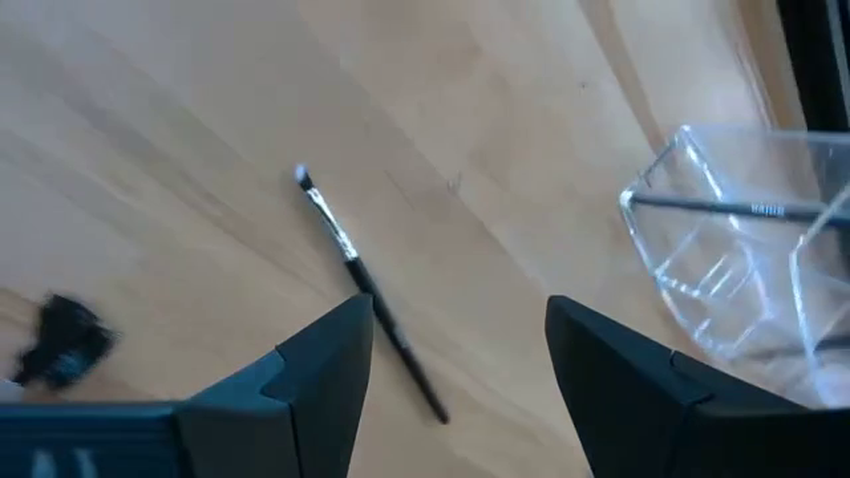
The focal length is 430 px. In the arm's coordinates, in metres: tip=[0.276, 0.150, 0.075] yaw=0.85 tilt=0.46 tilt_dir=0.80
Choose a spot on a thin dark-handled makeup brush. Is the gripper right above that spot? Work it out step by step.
Thin dark-handled makeup brush: at (355, 266)
Where the gripper would land: (371, 231)
Offset right in the image ≈ -0.008 m
Offset up in the image ≈ -0.014 m
Image right, in the arm's axes = (cos(yaw), sin(yaw)) = (cos(0.85), sin(0.85)) = (0.660, 0.751)
Image up, in the arm's axes = (-sin(yaw), cos(yaw)) = (-0.751, 0.660)
Move = offset right * image right + offset up * image up = -0.008 * (0.660, 0.751) + (-0.014) * (-0.751, 0.660) = (0.005, -0.015) m
Target = tip + move = (0.276, 0.150) + (0.005, -0.015) = (0.281, 0.135) m
Length of the move = sqrt(0.005^2 + (-0.015)^2) = 0.016 m
Lined up (within 0.02 m)? 0.016 < 0.02, so yes
